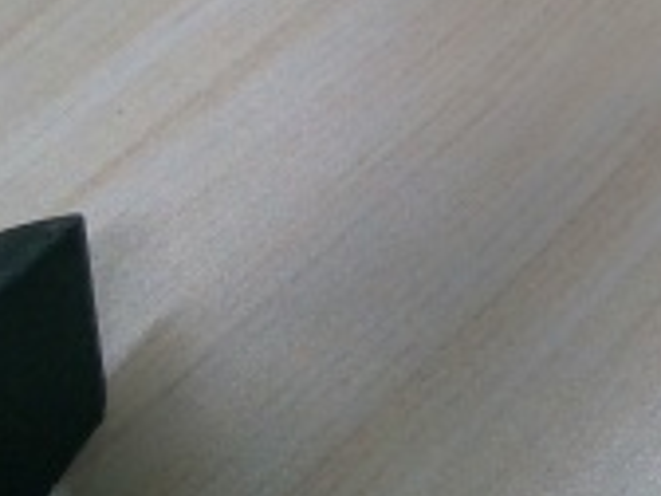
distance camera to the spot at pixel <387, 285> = 10.8cm.
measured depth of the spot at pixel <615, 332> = 10.2cm.
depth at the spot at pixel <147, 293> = 11.1cm.
